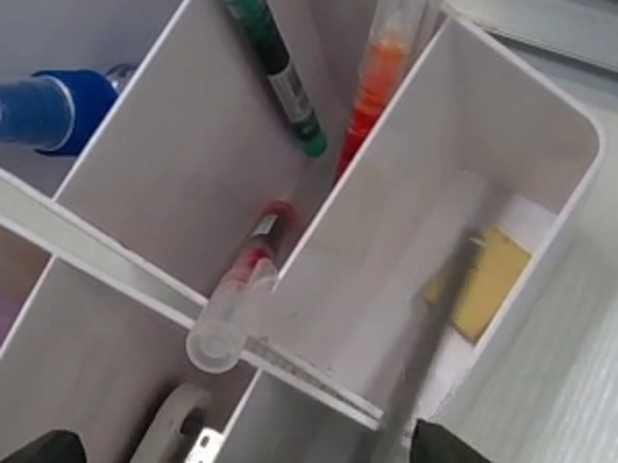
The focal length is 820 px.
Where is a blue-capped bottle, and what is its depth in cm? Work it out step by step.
Location: (40, 108)
Edges: (44, 73), (51, 156)
Span in the image = sqrt((51 - 44)^2 + (156 - 73)^2) = 83 px
Physical span: about 2.0 cm
Distance = focal length * physical span / span in the image = 820 * 2.0 / 83 = 19.8 cm
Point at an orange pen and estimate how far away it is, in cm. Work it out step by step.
Location: (385, 36)
Edges: (369, 41), (417, 55)
Span in the image = sqrt((417 - 369)^2 + (55 - 41)^2) = 50 px
Physical span: about 1.2 cm
Distance = focal length * physical span / span in the image = 820 * 1.2 / 50 = 19.7 cm
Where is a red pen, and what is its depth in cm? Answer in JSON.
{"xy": [255, 253], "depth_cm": 21.2}
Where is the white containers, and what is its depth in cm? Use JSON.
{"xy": [3, 25], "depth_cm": 20.5}
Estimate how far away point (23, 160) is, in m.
0.209
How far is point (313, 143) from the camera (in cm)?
27.7
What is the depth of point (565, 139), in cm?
22.0
